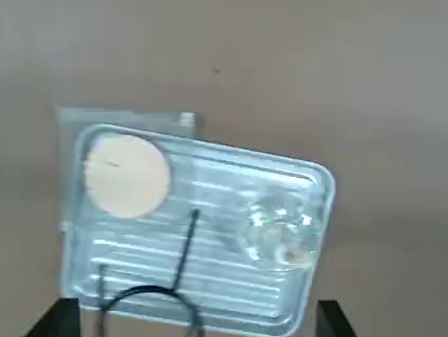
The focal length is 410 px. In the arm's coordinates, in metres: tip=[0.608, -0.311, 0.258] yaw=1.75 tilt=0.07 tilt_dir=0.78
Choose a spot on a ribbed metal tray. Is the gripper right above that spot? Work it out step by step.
Ribbed metal tray: pixel (242, 298)
Spot straight below the gripper: (207, 176)
Error right in the picture ≈ 0.036 m
Error up in the picture ≈ -0.139 m
Picture right, in the arm's axes = (cos(yaw), sin(yaw)) = (cos(1.75), sin(1.75)) = (-0.178, 0.984)
Picture up, in the arm's axes = (-sin(yaw), cos(yaw)) = (-0.984, -0.178)
Move = error right × picture right + error up × picture up = 0.036 × (-0.178, 0.984) + (-0.139) × (-0.984, -0.178) = (0.130, 0.060) m
New position = tip + move = (0.608, -0.311) + (0.130, 0.060) = (0.738, -0.251) m
Length of the move = √(0.130² + 0.060²) = 0.143 m
Lined up (within 0.02 m)? 0.143 ≥ 0.02, so no
